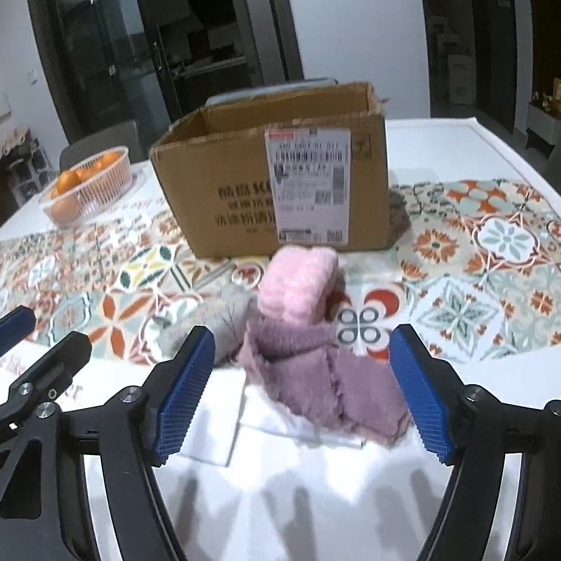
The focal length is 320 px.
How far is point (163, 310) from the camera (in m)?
0.32
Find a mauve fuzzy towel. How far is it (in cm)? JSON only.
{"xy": [326, 384], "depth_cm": 18.9}
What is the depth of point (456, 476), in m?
0.05
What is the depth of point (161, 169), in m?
0.29
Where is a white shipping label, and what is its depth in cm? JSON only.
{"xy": [309, 163], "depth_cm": 27.6}
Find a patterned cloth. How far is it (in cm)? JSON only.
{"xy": [484, 268], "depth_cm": 28.6}
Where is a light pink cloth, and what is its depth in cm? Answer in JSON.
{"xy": [300, 277], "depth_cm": 25.3}
